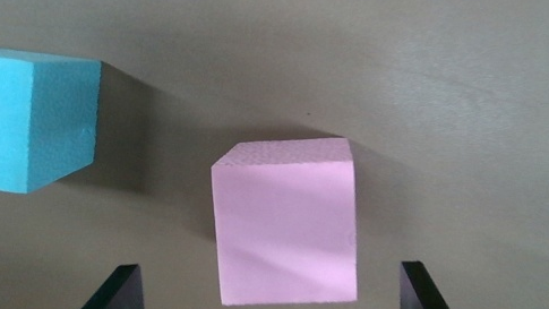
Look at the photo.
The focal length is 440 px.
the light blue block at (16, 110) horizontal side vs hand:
Left
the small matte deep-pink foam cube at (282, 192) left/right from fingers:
Right: 0.003 m
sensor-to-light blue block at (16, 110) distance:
0.185 m
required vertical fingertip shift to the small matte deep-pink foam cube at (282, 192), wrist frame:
Up: 0.023 m
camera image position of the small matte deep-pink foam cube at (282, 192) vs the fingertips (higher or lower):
Higher
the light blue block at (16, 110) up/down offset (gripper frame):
Up: 0.056 m
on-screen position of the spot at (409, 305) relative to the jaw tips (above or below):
Below
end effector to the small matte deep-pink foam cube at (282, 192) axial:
0.019 m
